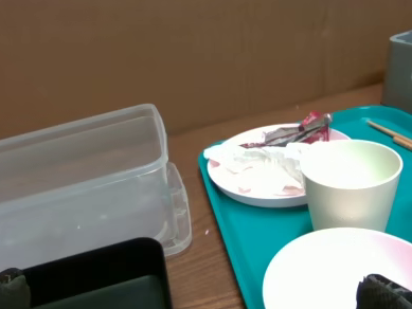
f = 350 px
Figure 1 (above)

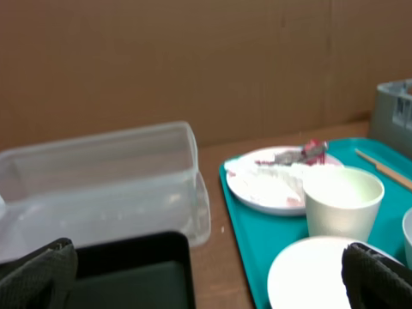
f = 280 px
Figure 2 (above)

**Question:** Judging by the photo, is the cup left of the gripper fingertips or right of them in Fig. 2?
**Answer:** right

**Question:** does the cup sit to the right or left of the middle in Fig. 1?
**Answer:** right

